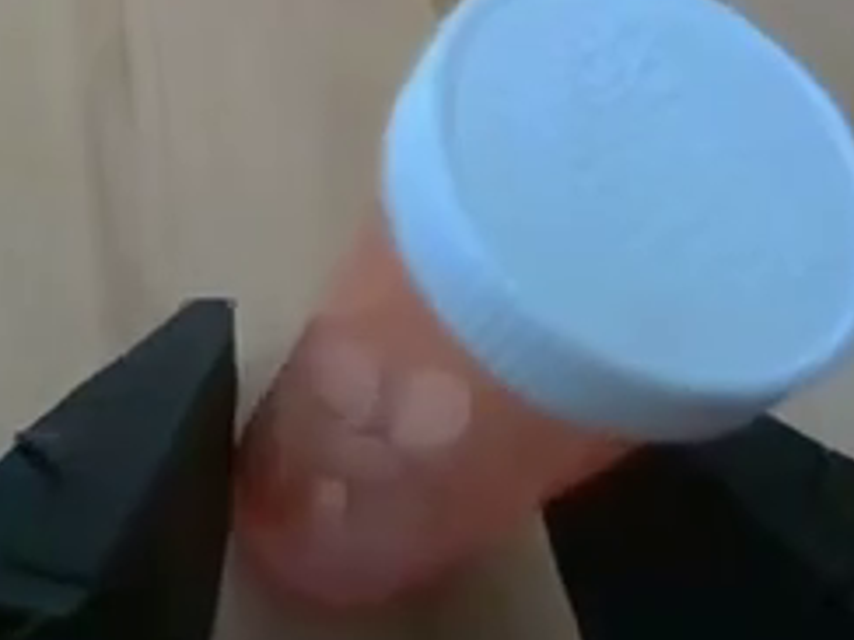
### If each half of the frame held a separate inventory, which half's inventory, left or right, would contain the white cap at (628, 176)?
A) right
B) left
A) right

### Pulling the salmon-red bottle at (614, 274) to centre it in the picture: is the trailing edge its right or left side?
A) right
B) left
A) right

